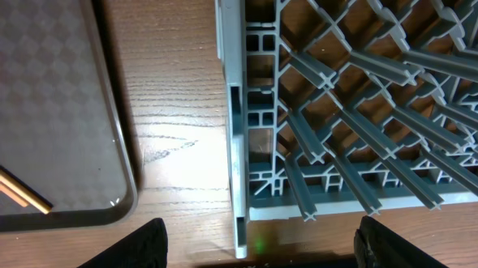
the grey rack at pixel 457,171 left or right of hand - right
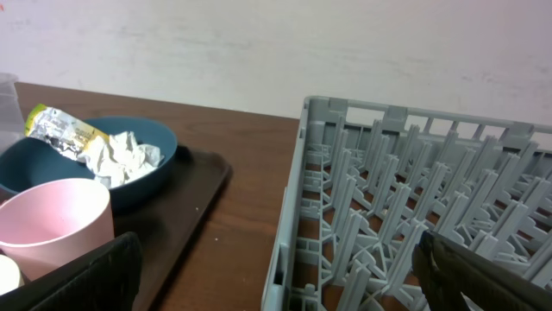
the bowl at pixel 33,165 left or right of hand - left
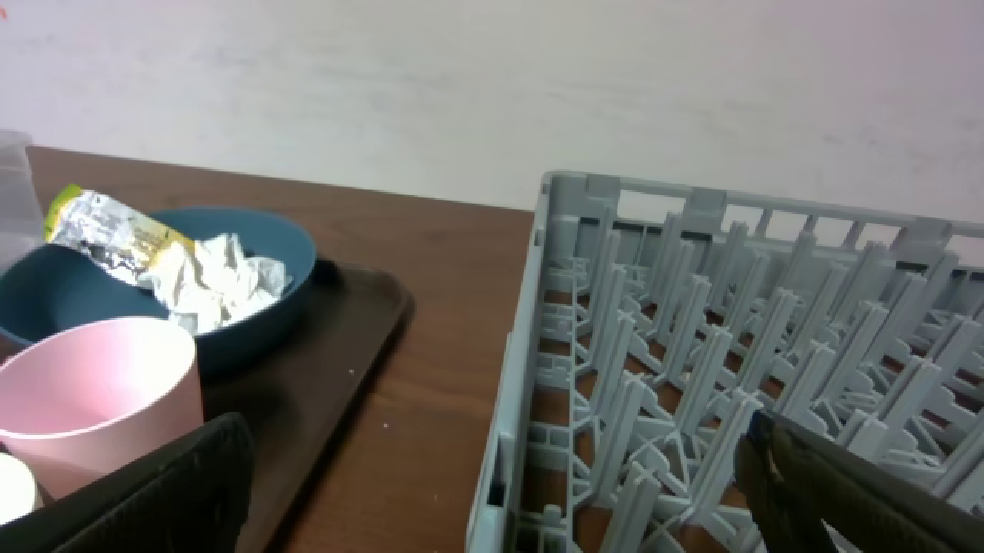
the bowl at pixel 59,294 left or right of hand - left
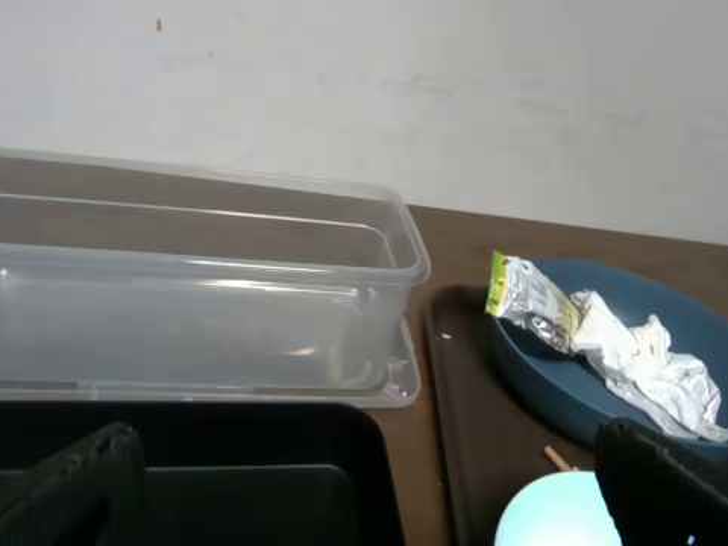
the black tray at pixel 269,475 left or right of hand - left
